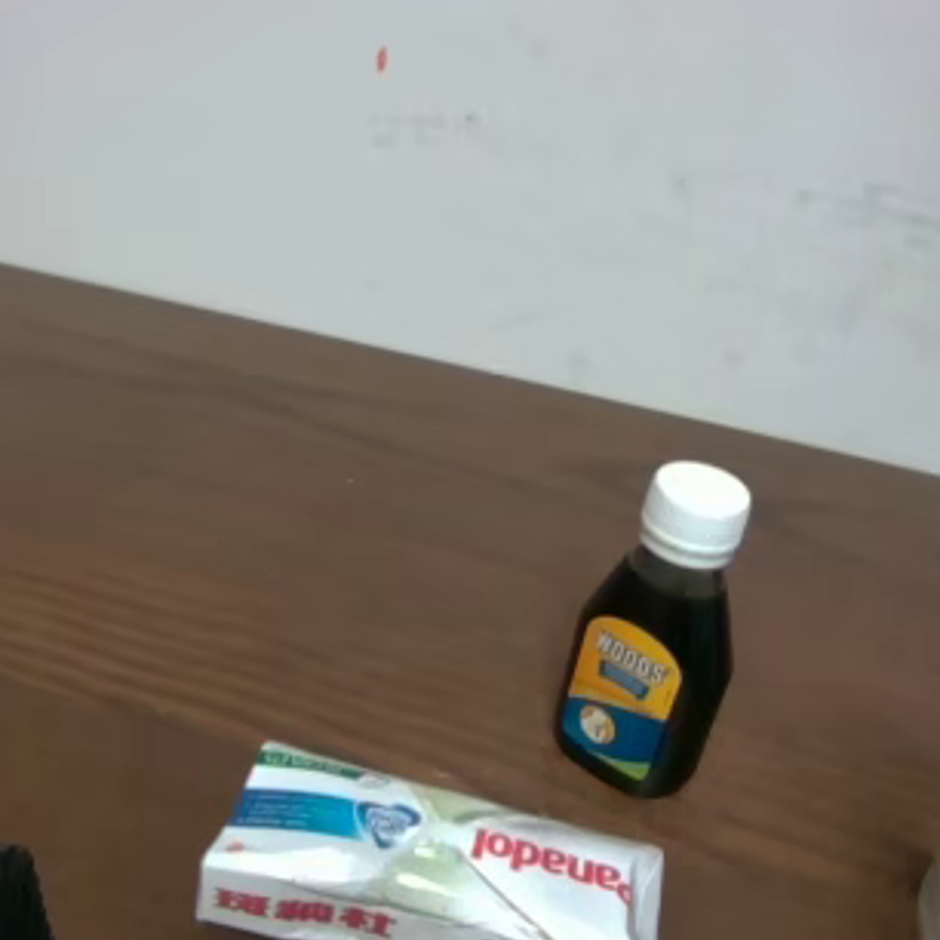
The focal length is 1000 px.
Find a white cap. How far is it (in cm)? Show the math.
Location: (689, 520)
Opposite edges: (677, 564), (710, 468)
Size in pixels = √((710 − 677)² + (564 − 468)²) = 102 px
True size ≈ 3.0 cm
Depth = focal length × true size ÷ size in pixels = 1000 × 3.0 ÷ 102 = 29.4 cm
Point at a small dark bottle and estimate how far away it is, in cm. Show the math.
Location: (649, 674)
Opposite edges: (588, 608), (728, 645)
Size in pixels = √((728 − 588)² + (645 − 608)²) = 145 px
True size ≈ 4.5 cm
Depth = focal length × true size ÷ size in pixels = 1000 × 4.5 ÷ 145 = 31.0 cm
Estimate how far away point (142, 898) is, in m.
0.279
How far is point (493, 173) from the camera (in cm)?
56.7
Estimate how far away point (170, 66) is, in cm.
57.3
